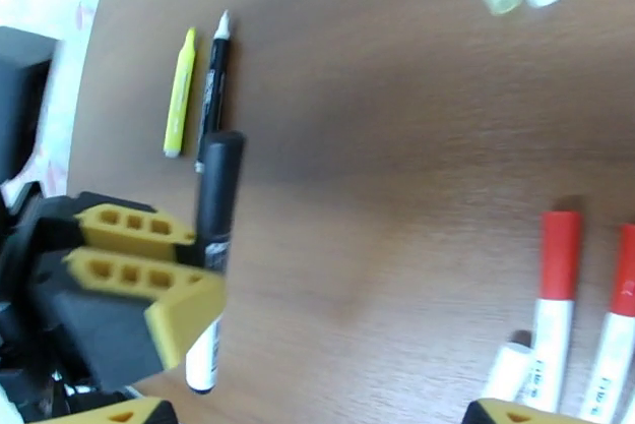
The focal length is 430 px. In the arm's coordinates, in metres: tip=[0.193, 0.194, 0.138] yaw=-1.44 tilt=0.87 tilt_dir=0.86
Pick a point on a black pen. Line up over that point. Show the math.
Black pen: pixel (212, 86)
Where the gripper would land: (501, 328)
Gap right in the image ~ -0.211 m
Gap up in the image ~ 0.170 m
Image right, in the arm's axes = (cos(yaw), sin(yaw)) = (cos(-1.44), sin(-1.44)) = (0.130, -0.991)
Image up, in the arm's axes = (-sin(yaw), cos(yaw)) = (0.991, 0.130)
Move = gap right * image right + gap up * image up = -0.211 * (0.130, -0.991) + 0.170 * (0.991, 0.130) = (0.141, 0.231) m
New position = tip + move = (0.193, 0.194) + (0.141, 0.231) = (0.334, 0.425) m
Distance to move = sqrt(0.141**2 + 0.231**2) = 0.271 m
Lined up already (within 0.02 m)? 0.271 >= 0.02, so no
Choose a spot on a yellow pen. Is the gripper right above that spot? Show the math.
Yellow pen: pixel (179, 92)
Where the gripper would land: (501, 328)
Gap right in the image ~ -0.263 m
Gap up in the image ~ 0.181 m
Image right, in the arm's axes = (cos(yaw), sin(yaw)) = (cos(-1.44), sin(-1.44)) = (0.130, -0.991)
Image up, in the arm's axes = (-sin(yaw), cos(yaw)) = (0.991, 0.130)
Move = gap right * image right + gap up * image up = -0.263 * (0.130, -0.991) + 0.181 * (0.991, 0.130) = (0.145, 0.284) m
New position = tip + move = (0.193, 0.194) + (0.145, 0.284) = (0.338, 0.478) m
Distance to move = sqrt(0.145**2 + 0.284**2) = 0.319 m
Lined up (within 0.02 m)? 0.319 >= 0.02, so no
